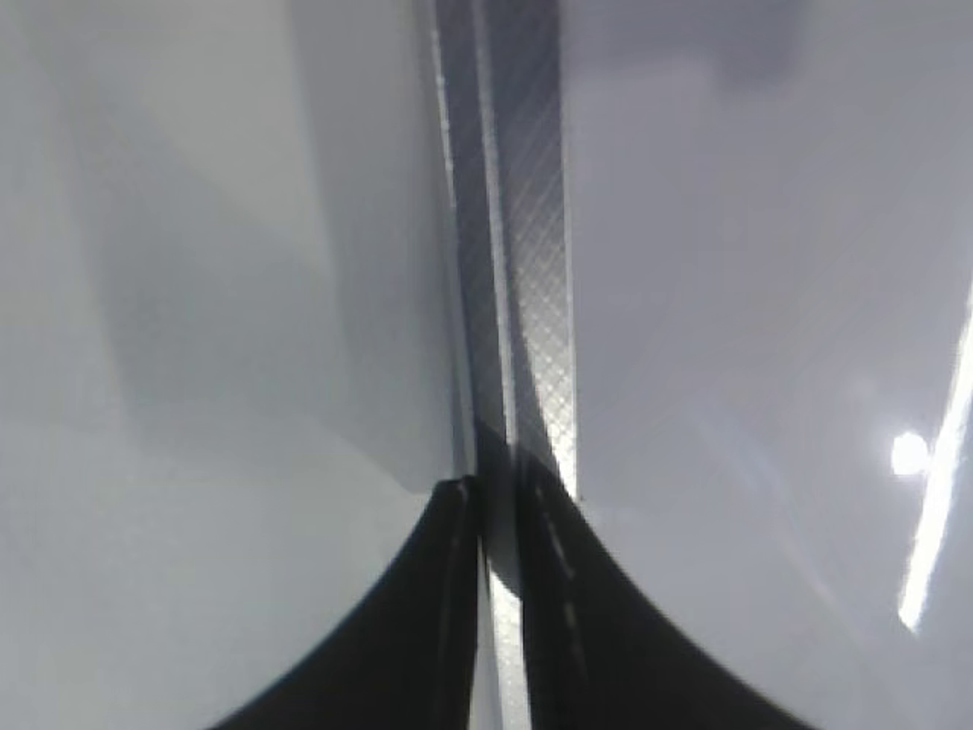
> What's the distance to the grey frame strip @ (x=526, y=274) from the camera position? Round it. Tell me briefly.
Depth: 10 centimetres.
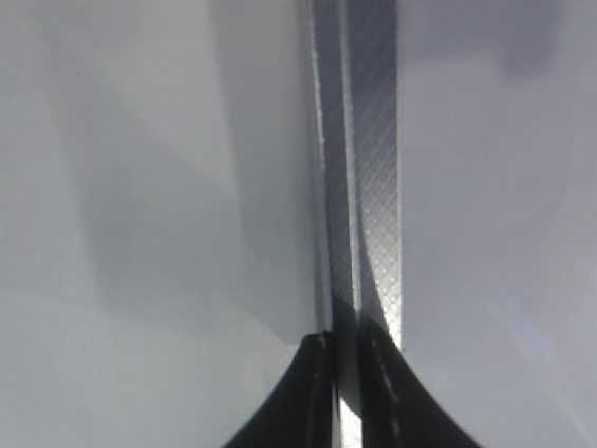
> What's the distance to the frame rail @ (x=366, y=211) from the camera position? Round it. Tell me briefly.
Depth: 11 centimetres.
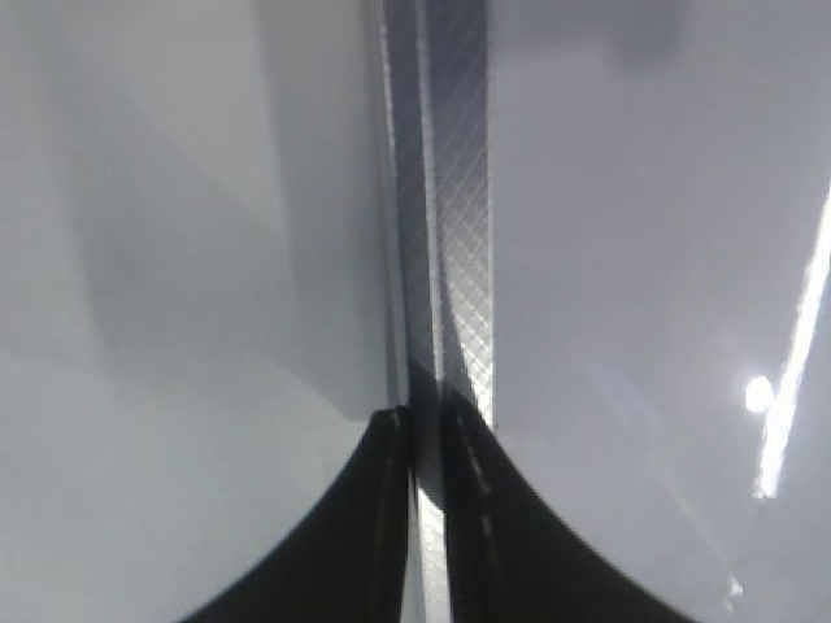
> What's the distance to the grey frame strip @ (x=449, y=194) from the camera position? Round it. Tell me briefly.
Depth: 11 centimetres.
